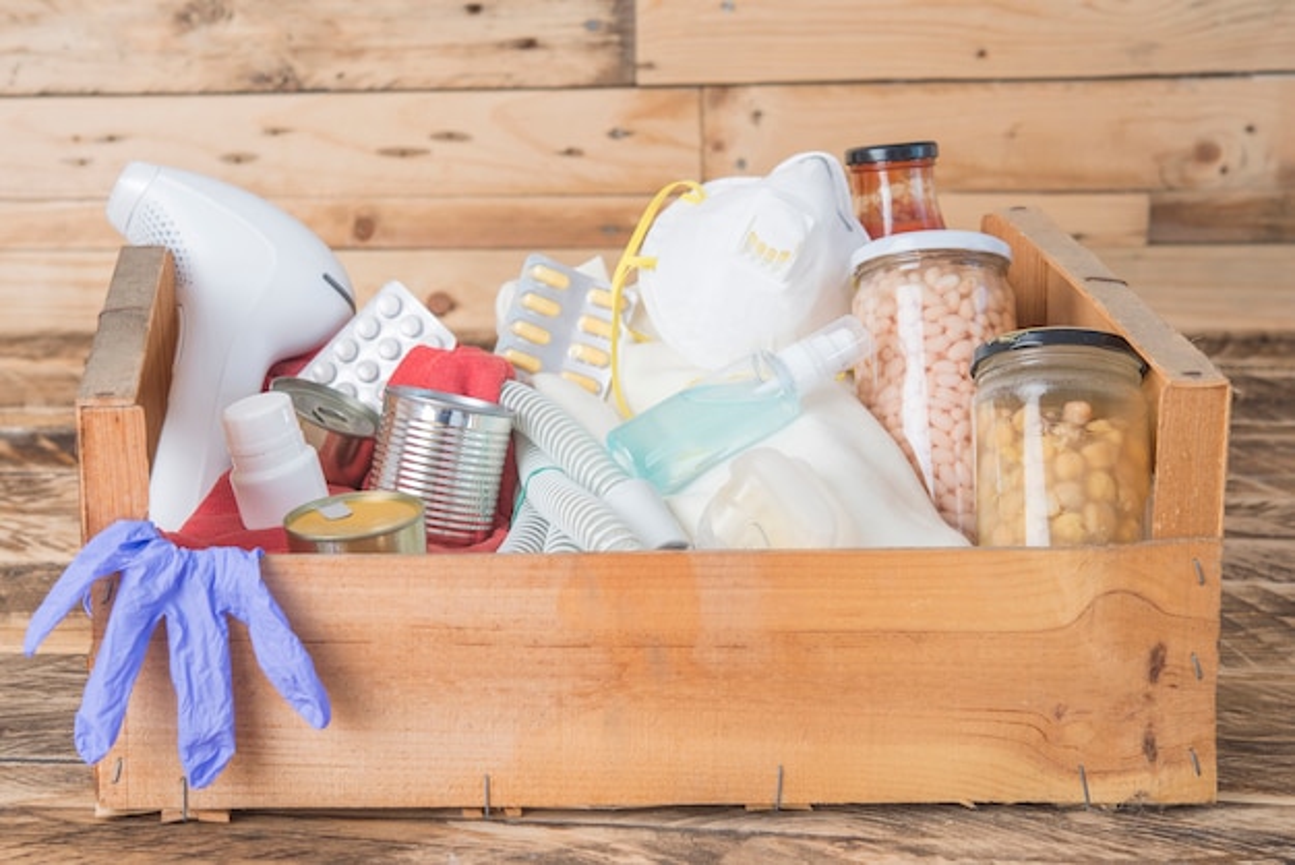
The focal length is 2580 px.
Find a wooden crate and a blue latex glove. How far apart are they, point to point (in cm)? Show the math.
Wooden crate: pixel (714, 632), depth ≈ 122.6 cm
Blue latex glove: pixel (187, 638), depth ≈ 119.9 cm
Difference in the image plane ≈ 24.6 cm
Depth difference = 122.6 - 119.9 = 2.7 cm
Distance = √(difference in the image plane² + depth difference²) = √(24.6² + 2.7²) = 24.7 cm
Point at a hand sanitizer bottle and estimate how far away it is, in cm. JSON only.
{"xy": [733, 406], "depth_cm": 140.2}
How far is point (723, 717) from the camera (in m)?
1.238
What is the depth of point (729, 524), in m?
1.326
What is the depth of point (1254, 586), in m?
1.590
